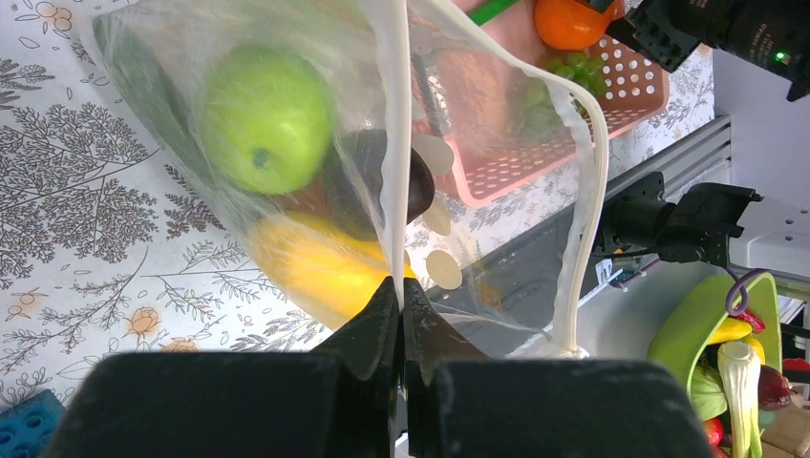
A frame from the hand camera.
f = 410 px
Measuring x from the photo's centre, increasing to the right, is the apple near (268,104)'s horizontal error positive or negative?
negative

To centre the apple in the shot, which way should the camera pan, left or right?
left

